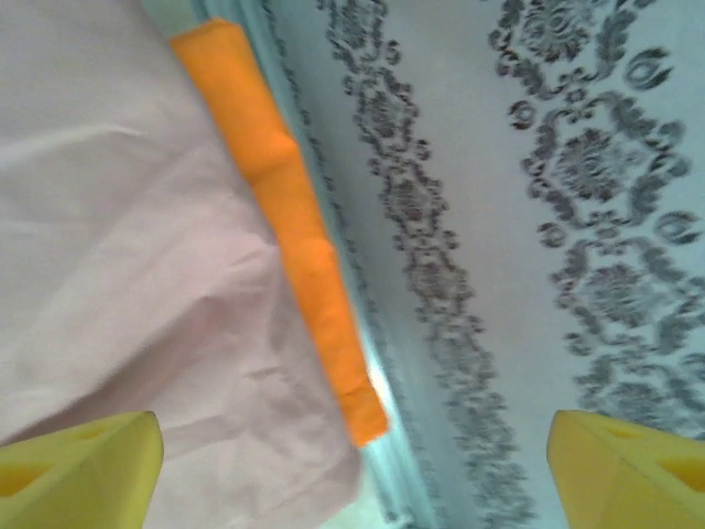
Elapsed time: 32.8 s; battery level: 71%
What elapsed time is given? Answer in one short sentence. The elapsed time is 32.8 s.
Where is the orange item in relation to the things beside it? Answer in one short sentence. The orange item is between the pale pink cloth and the patterned surface.
Are the camera and the patterned wall at (529, 222) less than 140 millimetres apart? No
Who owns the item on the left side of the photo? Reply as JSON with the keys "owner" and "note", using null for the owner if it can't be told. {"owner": null, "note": "The photo does not show who owns it."}
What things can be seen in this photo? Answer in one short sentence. There is a pale pink cloth, a long orange strip, a light surface with a dark ornate pattern, and two yellow gripper fingers.
